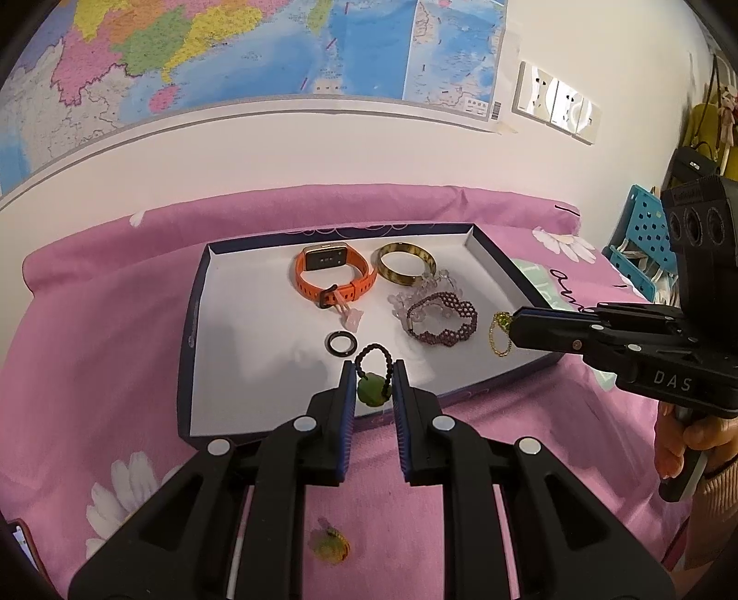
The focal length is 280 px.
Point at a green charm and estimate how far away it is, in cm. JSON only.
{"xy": [370, 386], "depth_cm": 12.1}
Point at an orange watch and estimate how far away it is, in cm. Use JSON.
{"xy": [326, 255], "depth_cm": 25.9}
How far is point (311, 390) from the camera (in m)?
0.179
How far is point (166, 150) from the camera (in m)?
0.225
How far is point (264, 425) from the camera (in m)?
0.156
